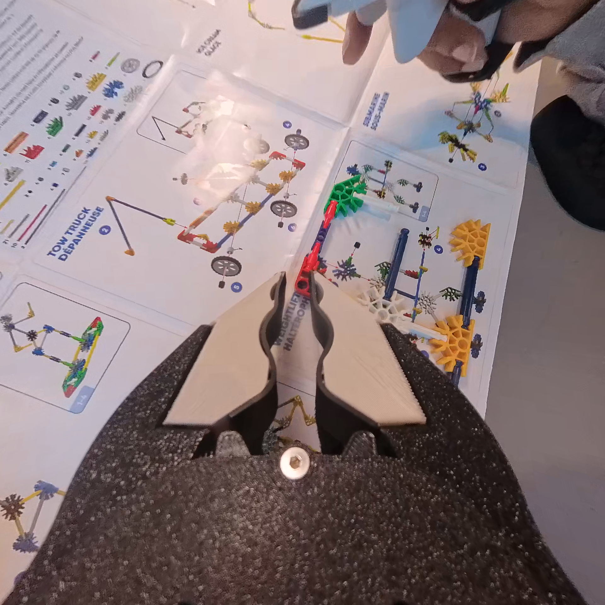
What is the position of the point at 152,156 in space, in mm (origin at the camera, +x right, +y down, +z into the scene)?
(-104, -101, 175)

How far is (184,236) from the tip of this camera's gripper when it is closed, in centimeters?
8.2

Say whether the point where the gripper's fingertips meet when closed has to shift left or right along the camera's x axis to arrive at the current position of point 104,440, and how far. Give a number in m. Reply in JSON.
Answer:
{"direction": "left", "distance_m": 0.047}

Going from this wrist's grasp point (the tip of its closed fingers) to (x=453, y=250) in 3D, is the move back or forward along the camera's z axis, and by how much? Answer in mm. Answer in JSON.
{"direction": "forward", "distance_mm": 28}

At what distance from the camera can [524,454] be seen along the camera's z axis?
15.2cm

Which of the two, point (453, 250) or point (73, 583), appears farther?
point (453, 250)

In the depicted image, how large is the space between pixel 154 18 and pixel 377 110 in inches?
7.58

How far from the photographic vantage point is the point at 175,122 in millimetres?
183

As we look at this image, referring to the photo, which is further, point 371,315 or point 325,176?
point 325,176

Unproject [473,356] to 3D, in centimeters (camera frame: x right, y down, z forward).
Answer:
(11.1, 3.5, 16.5)

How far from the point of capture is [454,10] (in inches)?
5.62

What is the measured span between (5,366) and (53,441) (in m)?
0.048

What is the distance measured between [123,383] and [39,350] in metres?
0.049

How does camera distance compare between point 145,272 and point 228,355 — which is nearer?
point 228,355

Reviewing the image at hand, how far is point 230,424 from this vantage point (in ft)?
0.209

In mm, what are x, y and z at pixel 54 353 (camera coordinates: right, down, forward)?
(-135, 28, 138)

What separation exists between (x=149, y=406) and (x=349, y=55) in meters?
0.220

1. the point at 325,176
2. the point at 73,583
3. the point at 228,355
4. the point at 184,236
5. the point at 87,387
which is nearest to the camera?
the point at 73,583

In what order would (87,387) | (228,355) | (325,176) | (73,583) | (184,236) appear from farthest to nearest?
(325,176)
(184,236)
(87,387)
(228,355)
(73,583)

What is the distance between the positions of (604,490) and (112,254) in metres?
0.328

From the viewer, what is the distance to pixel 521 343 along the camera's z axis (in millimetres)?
170

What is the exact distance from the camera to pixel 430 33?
132 millimetres

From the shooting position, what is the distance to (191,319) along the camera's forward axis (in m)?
0.151

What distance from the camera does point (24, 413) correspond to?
13.0 centimetres

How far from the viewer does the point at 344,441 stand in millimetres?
75

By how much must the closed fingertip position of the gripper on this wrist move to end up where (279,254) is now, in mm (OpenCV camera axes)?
(-16, -17, 16)

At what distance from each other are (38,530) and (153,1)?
361 mm
